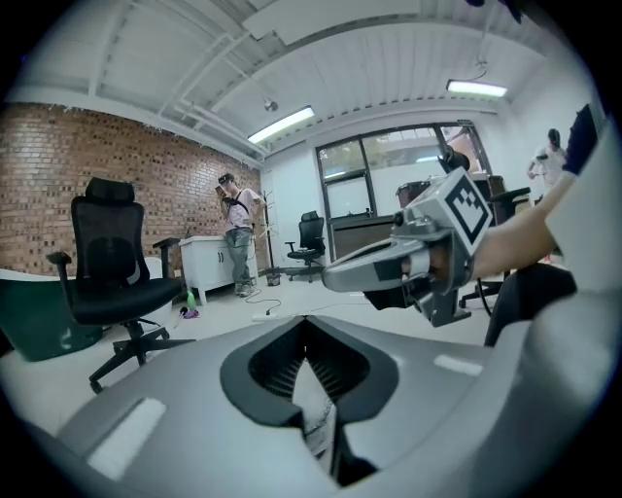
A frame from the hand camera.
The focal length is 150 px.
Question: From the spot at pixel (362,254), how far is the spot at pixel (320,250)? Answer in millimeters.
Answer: Approximately 2116 millimeters.

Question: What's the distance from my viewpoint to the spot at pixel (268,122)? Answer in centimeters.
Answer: Approximately 218.0 centimeters.

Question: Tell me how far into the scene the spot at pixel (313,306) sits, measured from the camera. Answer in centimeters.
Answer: Approximately 126.2 centimeters.

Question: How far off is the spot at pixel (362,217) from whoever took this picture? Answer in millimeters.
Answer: Approximately 2629 millimeters.

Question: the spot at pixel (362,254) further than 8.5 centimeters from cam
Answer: Yes.

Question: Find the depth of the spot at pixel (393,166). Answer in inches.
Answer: Approximately 94.4 inches.

